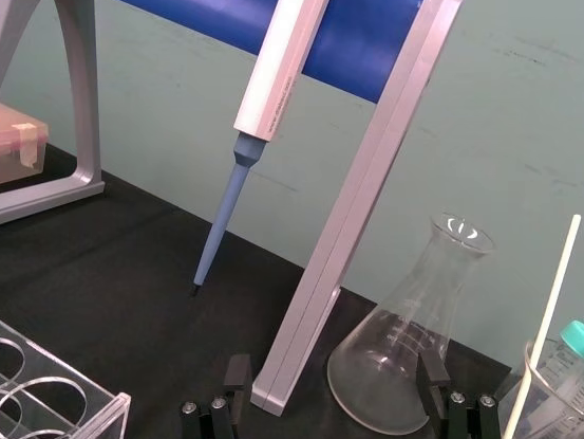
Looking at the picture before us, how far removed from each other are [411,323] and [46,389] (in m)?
0.221

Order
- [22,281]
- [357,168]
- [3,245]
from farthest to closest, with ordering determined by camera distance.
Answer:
[3,245] > [22,281] > [357,168]

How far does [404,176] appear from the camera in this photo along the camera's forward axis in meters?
0.631

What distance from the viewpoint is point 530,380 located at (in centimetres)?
25.1

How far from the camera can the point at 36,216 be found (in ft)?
1.273

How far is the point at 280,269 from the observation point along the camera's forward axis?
1.432ft

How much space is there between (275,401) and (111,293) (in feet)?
0.514

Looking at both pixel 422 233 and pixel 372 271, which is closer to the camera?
pixel 422 233

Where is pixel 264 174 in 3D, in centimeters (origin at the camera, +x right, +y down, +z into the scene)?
(-4.7, -7.9, 72.5)

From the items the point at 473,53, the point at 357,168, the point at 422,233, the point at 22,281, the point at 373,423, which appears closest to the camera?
the point at 357,168

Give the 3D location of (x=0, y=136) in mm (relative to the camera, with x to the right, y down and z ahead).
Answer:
(-269, -76, 393)

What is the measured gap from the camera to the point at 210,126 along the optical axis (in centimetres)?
73.8

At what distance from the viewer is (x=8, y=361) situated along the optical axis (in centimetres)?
25.2

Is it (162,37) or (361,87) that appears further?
(162,37)

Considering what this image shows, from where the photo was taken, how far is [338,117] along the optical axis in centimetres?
64.4

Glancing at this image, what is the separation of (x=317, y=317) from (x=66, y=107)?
80.5cm

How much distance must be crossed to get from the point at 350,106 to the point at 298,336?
0.450m

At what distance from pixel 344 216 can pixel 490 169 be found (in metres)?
0.425

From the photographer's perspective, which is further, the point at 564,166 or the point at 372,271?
the point at 372,271

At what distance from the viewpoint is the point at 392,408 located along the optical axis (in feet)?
0.901

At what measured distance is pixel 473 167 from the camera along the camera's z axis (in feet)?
1.941

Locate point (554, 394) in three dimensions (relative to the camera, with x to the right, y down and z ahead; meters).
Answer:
(0.153, 0.101, 0.233)

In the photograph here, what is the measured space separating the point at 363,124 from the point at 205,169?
30.7cm
